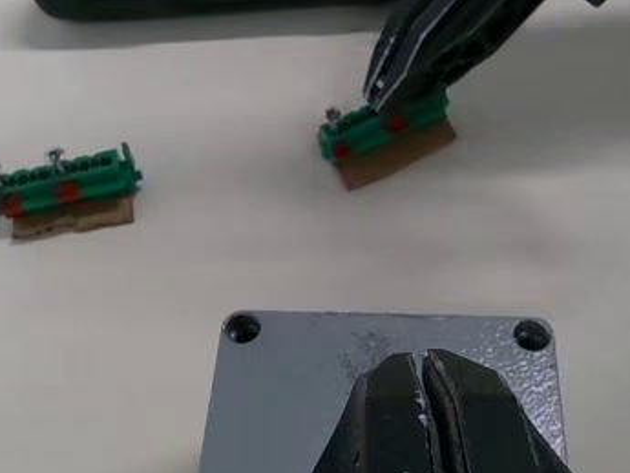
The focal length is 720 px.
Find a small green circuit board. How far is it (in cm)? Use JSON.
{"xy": [105, 174], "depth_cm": 23.8}
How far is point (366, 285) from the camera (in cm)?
22.7
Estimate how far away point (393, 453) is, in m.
0.07
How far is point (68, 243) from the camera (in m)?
0.24
